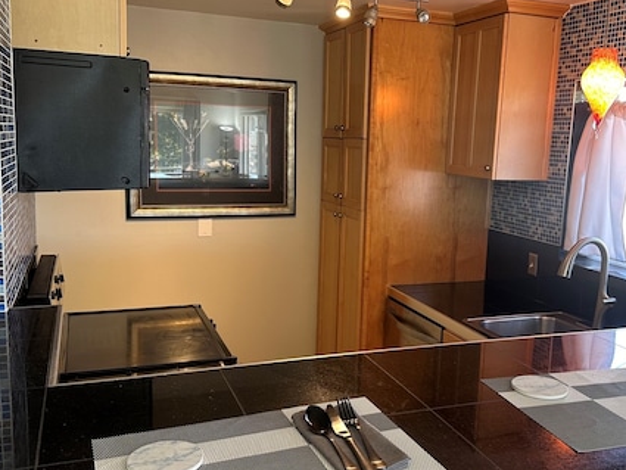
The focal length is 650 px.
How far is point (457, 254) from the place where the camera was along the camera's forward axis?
11.9 ft

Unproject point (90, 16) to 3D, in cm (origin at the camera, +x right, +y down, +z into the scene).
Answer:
(-67, -66, 203)

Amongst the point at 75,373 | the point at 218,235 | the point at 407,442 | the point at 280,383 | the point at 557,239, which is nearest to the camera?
the point at 407,442

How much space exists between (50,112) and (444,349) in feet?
4.53

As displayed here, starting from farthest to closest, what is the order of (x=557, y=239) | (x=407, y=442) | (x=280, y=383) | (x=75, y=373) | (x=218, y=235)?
(x=218, y=235) → (x=557, y=239) → (x=75, y=373) → (x=280, y=383) → (x=407, y=442)

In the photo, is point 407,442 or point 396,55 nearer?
point 407,442

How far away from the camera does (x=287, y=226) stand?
411 centimetres

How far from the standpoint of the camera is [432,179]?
350cm

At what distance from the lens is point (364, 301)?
3.49 meters

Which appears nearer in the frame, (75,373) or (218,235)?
(75,373)

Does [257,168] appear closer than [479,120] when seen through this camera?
No

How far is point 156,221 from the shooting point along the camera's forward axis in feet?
12.7

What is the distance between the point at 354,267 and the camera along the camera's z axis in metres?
3.57

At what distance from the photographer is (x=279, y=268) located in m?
4.14

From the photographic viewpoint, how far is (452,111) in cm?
341

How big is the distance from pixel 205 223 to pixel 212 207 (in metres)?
0.11

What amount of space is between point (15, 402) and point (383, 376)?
794 mm

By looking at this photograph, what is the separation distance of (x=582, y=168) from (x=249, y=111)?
1983mm

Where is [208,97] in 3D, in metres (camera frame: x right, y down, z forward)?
(-0.61, -0.81, 3.87)

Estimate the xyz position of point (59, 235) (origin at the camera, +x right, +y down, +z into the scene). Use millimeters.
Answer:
(-1396, 0, 3718)

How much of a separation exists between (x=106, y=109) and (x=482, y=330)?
1.74 meters

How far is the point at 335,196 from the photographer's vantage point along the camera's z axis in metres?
3.83

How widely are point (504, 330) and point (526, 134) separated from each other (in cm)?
97
